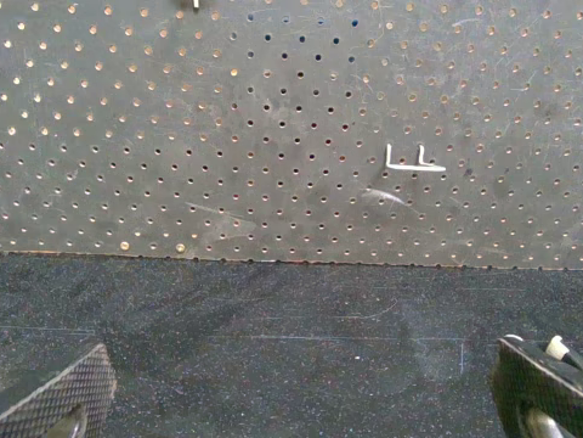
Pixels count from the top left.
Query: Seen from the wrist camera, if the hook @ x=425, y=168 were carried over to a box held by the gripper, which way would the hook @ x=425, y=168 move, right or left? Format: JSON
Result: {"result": "left"}
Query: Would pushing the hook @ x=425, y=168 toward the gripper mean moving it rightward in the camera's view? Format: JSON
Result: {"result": "no"}
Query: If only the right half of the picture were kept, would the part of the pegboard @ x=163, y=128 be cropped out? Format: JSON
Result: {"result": "yes"}
